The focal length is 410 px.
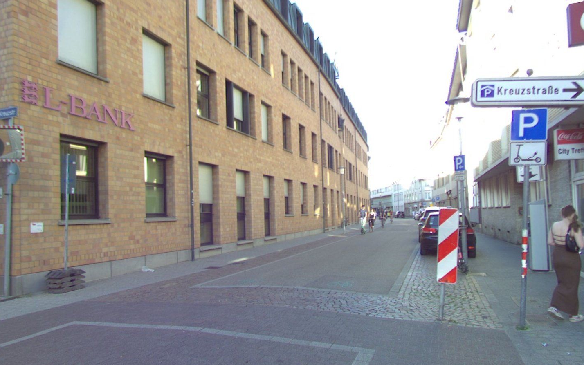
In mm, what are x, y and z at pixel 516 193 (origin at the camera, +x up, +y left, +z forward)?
(-464, -9094, 17122)

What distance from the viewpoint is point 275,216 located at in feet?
72.0

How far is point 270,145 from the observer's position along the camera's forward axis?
71.7 feet

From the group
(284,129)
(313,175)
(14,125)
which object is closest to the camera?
(14,125)

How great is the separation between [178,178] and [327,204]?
20.8 metres

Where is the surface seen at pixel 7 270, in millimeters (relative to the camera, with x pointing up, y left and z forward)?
(-1775, 5888, 8067)

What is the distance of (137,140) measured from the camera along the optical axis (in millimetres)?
11947

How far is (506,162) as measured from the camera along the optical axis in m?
15.6

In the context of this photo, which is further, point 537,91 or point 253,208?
point 253,208

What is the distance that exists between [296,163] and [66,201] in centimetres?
1788

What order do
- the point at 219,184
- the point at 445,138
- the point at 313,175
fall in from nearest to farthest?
the point at 219,184
the point at 313,175
the point at 445,138

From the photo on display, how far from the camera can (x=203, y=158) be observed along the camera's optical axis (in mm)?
15344

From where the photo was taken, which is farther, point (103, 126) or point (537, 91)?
point (103, 126)

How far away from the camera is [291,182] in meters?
24.9

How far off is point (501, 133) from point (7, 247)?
14.9 m

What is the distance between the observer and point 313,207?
3046 cm

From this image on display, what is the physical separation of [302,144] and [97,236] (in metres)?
19.0

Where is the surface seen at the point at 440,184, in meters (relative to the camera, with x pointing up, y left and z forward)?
(-0.43, -23.12, 65.36)

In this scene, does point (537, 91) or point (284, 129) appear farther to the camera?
point (284, 129)

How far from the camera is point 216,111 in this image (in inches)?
657

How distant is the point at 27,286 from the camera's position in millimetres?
8230

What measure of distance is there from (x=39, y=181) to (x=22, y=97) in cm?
177

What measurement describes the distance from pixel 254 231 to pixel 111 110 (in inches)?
387
